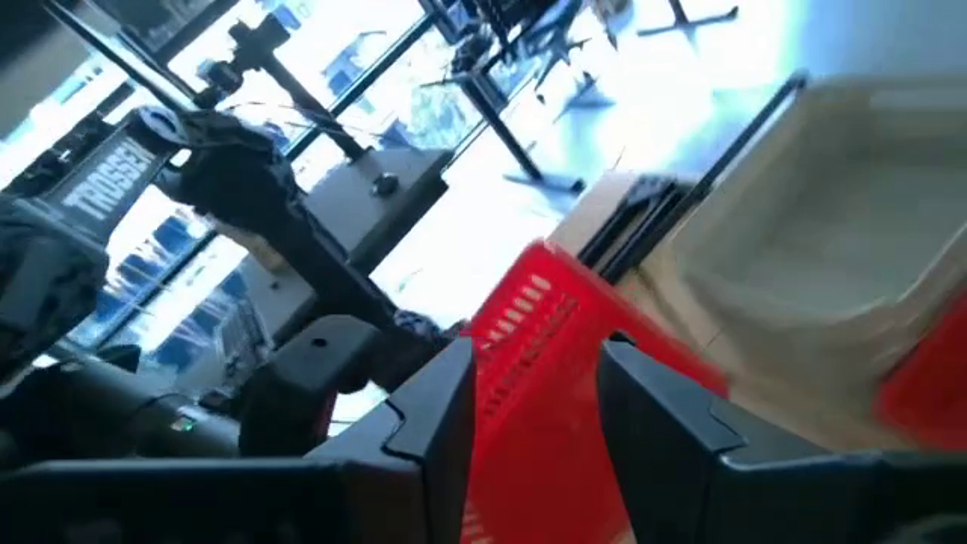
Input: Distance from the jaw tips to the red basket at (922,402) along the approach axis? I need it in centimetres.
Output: 14.1 cm
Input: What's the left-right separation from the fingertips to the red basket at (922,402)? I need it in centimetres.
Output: right: 23.6 cm
